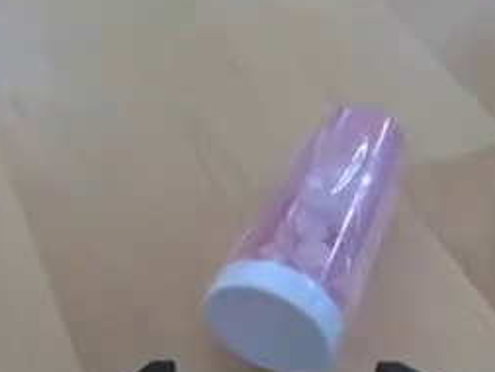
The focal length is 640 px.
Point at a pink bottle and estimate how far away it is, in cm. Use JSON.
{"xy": [290, 284], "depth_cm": 11.8}
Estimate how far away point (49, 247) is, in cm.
14.6
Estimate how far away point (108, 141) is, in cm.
16.7
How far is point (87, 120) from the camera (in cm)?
17.1
